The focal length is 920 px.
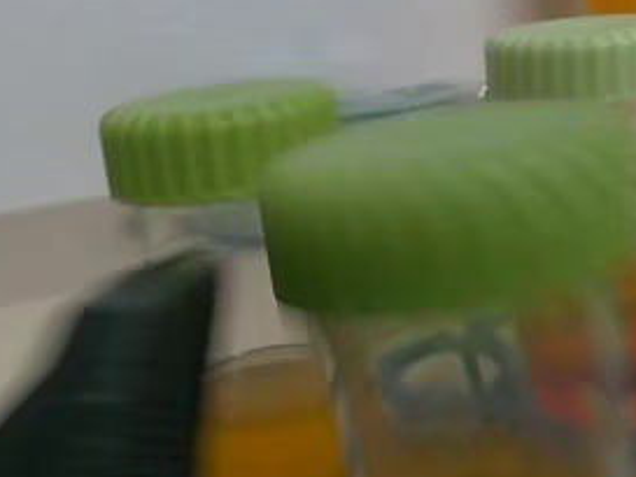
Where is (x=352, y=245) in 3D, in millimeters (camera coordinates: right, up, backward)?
(3, -1, -79)

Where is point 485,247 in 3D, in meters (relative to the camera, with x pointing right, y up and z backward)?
(0.014, -0.001, -0.076)

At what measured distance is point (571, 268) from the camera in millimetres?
80

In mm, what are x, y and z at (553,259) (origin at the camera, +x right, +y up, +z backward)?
(20, -2, -78)

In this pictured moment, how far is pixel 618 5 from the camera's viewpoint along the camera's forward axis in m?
0.55

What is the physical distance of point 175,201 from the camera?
0.413 feet

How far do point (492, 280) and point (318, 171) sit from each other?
2.0 centimetres

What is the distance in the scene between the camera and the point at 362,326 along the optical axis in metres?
0.08

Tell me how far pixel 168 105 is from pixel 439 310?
6.8 centimetres

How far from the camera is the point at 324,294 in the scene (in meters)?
0.08

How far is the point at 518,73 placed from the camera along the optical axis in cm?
16.0

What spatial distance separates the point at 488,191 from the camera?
0.251 feet

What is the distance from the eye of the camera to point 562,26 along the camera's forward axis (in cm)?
16.9

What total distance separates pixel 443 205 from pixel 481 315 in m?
0.01

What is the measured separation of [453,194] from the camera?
0.08 m
